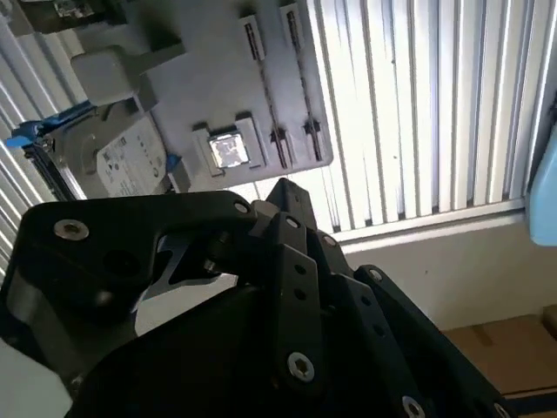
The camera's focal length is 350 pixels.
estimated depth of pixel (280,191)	15.2cm
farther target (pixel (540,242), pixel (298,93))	Pixel (540,242)
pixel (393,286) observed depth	11.3cm
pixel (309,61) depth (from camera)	31.8cm
